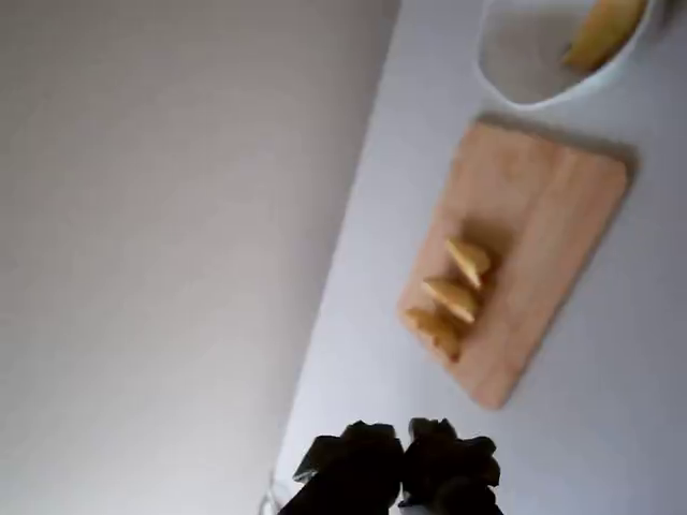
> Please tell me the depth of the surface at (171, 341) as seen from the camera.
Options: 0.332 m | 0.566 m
0.566 m
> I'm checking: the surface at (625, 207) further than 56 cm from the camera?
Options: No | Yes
No
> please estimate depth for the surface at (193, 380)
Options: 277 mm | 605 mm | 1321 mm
605 mm
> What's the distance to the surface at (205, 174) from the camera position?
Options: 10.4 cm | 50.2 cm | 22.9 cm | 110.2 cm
50.2 cm
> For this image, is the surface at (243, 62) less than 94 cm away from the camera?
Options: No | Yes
Yes
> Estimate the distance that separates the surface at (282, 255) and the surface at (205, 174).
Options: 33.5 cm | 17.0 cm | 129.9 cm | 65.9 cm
17.0 cm
